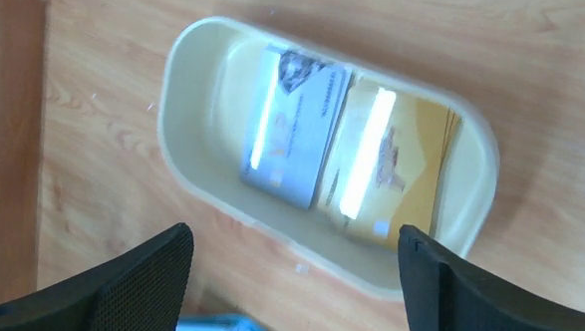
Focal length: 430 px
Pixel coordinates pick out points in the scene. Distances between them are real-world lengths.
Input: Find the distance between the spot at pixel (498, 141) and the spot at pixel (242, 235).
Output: roughly 7 inches
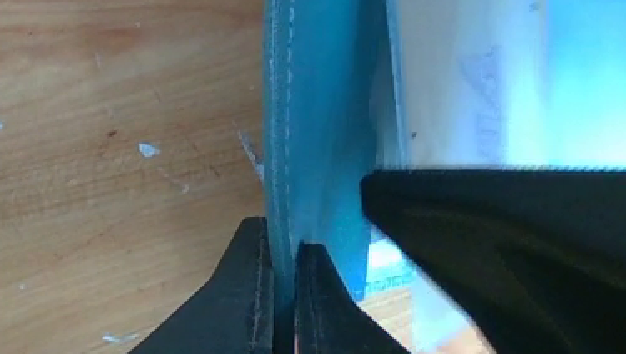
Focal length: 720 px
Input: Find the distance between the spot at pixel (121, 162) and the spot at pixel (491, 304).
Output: roughly 3 inches
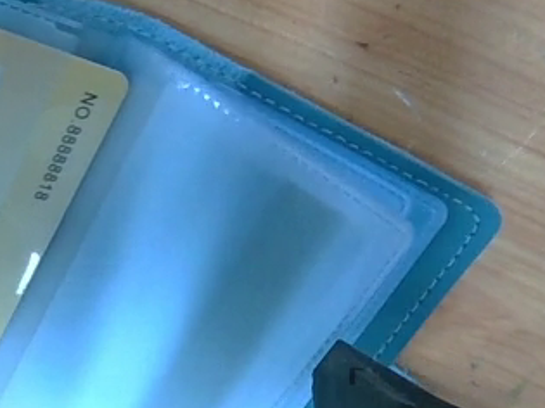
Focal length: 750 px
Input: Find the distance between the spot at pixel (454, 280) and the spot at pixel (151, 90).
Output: roughly 3 inches
